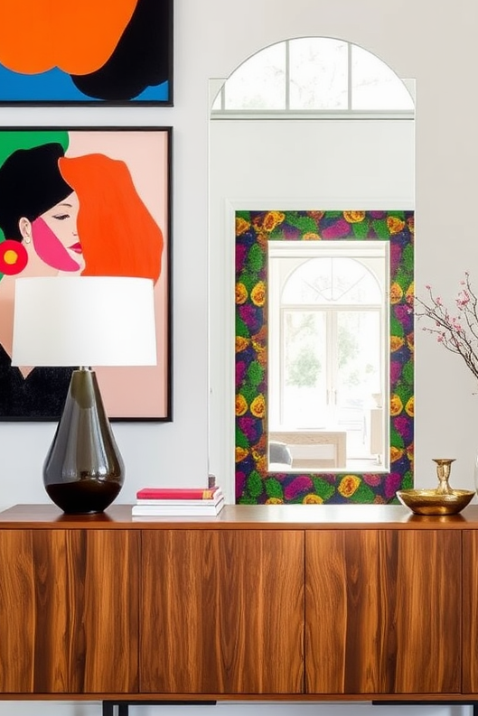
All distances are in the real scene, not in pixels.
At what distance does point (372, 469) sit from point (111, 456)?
6.20 ft

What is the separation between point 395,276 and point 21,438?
2.18 meters

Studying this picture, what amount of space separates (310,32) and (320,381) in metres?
1.89

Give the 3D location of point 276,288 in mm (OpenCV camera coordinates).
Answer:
(177, -330, 5348)

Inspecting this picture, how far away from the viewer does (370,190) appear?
528 cm

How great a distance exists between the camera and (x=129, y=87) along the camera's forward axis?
383 centimetres

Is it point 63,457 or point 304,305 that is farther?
point 304,305

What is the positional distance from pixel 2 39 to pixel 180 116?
65 cm

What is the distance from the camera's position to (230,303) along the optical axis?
531cm

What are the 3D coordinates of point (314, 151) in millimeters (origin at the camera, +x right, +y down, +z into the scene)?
(353, -959, 5215)

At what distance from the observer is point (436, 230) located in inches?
150

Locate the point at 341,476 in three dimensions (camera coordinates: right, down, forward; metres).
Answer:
(0.47, 0.54, 5.12)

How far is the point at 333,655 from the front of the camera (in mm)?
3351

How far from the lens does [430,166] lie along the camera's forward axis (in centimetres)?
380

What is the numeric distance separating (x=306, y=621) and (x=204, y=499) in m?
0.48

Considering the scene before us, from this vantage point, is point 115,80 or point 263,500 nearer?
point 115,80

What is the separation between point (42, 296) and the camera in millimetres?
3394

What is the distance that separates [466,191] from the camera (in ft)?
12.4

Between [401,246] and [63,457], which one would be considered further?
[401,246]

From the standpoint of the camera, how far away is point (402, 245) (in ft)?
17.6

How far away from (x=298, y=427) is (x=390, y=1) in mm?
2108
